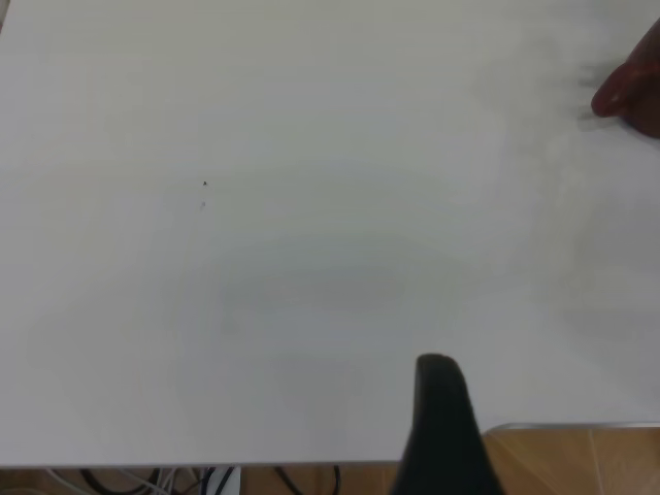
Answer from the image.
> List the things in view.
White table, dark red object, dark gripper finger, cables, brown floor
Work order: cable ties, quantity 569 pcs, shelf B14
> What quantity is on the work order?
569 pcs
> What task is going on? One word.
Unclear
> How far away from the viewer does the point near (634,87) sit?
531 mm or so.
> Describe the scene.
A mostly empty white tabletop is seen from above, with a dark red object partly in view at the top right. A dark, blurry gripper finger reaches up from the bottom edge. Below the table's edge are some cables and a brown floor.
